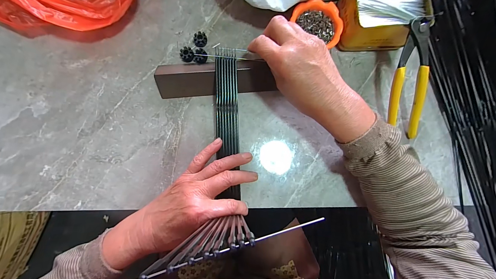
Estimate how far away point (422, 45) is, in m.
0.293
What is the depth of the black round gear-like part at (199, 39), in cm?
31.4
